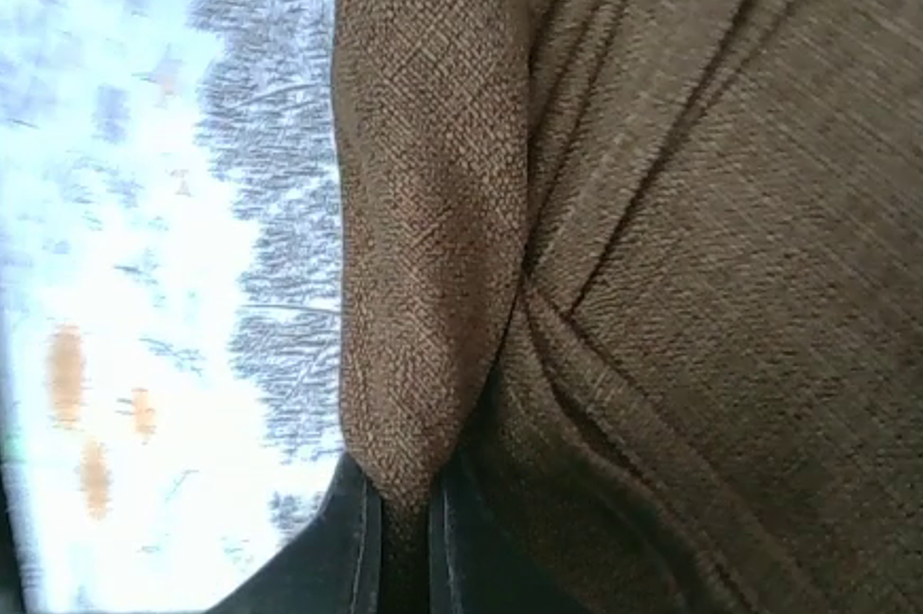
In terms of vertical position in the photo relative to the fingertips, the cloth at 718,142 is further up.
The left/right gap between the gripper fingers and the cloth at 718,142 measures 0.043 meters right.
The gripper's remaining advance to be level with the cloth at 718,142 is 0.016 meters.
